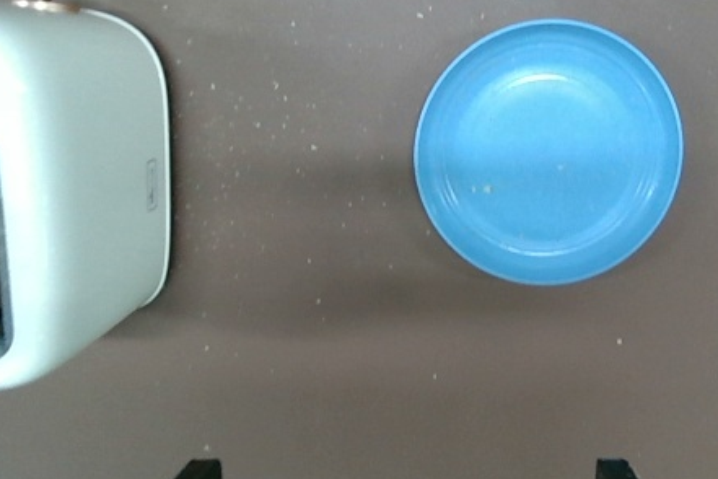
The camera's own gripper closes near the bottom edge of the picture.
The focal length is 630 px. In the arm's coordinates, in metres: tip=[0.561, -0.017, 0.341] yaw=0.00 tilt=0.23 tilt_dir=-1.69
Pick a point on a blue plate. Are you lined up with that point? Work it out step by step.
Blue plate: at (549, 144)
Where the gripper would land: (449, 178)
Error right in the picture ≈ 0.077 m
Error up in the picture ≈ 0.025 m
Picture right, in the arm's axes = (cos(yaw), sin(yaw)) = (cos(0.00), sin(0.00)) = (1.000, 0.000)
Picture up, in the arm's axes = (-sin(yaw), cos(yaw)) = (0.000, 1.000)
Move = error right * picture right + error up * picture up = 0.077 * (1.000, 0.000) + 0.025 * (0.000, 1.000) = (0.077, 0.025) m
Target = tip + move = (0.561, -0.017) + (0.077, 0.025) = (0.638, 0.008) m
Length of the move = sqrt(0.077^2 + 0.025^2) = 0.081 m
Lined up (within 0.02 m)? 0.081 >= 0.02, so no
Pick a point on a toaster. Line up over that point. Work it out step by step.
Toaster: at (46, 88)
Where the gripper would land: (449, 178)
Error right in the picture ≈ -0.214 m
Error up in the picture ≈ 0.083 m
Picture right, in the arm's axes = (cos(yaw), sin(yaw)) = (cos(0.00), sin(0.00)) = (1.000, 0.000)
Picture up, in the arm's axes = (-sin(yaw), cos(yaw)) = (0.000, 1.000)
Move = error right * picture right + error up * picture up = -0.214 * (1.000, 0.000) + 0.083 * (0.000, 1.000) = (-0.214, 0.083) m
Target = tip + move = (0.561, -0.017) + (-0.214, 0.083) = (0.347, 0.066) m
Length of the move = sqrt((-0.214)^2 + 0.083^2) = 0.230 m
Lined up to begin with (within 0.02 m)? 0.230 >= 0.02, so no
